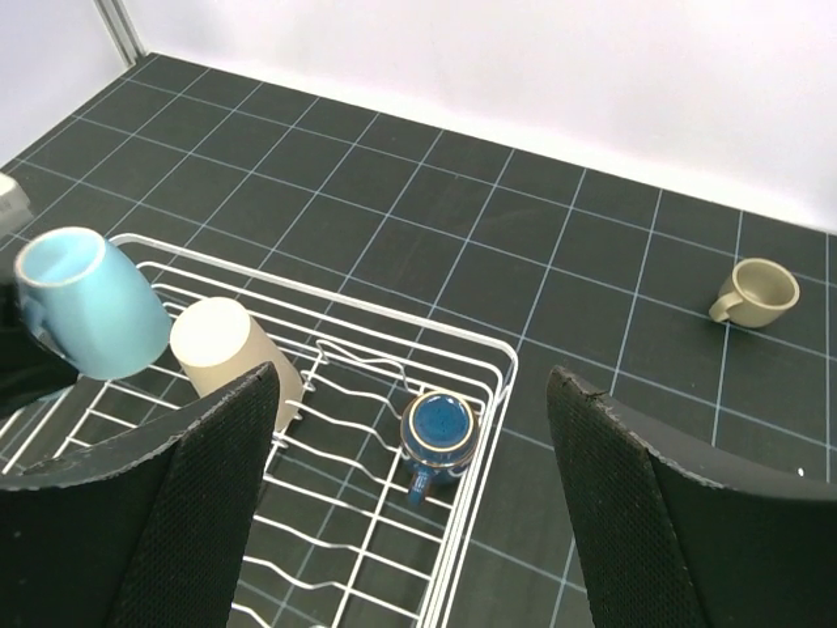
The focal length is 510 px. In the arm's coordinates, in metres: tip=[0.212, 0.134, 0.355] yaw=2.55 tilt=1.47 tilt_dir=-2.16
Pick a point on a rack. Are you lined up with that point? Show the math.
Rack: pixel (341, 555)
Going straight down, the gripper lands at: (423, 561)
Error right in the picture ≈ -0.070 m
Error up in the picture ≈ 0.004 m
Picture right, in the arm's axes = (cos(yaw), sin(yaw)) = (cos(2.55), sin(2.55)) = (-0.830, 0.558)
Picture up, in the arm's axes = (-sin(yaw), cos(yaw)) = (-0.558, -0.830)
Move = error right · picture right + error up · picture up = -0.070 · (-0.830, 0.558) + 0.004 · (-0.558, -0.830) = (0.056, -0.042) m
Goal = tip + move = (0.212, 0.134) + (0.056, -0.042) = (0.268, 0.092) m
Distance to move = √(0.056² + (-0.042)²) = 0.070 m
Lined up (within 0.02 m)? 0.070 ≥ 0.02, so no
